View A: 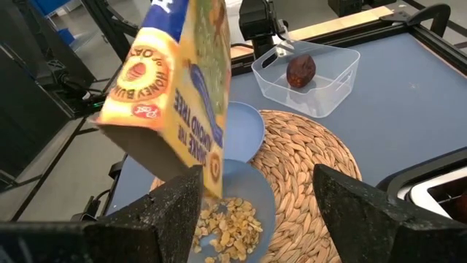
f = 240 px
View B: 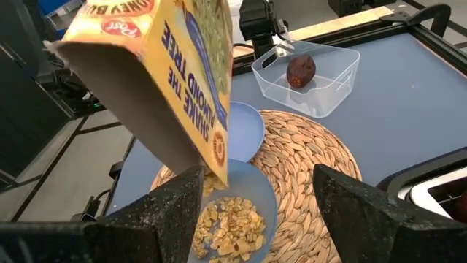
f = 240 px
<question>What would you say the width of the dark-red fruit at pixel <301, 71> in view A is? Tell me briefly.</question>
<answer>Something like 6.8cm.</answer>
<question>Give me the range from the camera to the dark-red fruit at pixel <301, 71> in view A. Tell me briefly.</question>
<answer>The camera is 51.0cm from the dark-red fruit at pixel <301, 71> in view A.</answer>
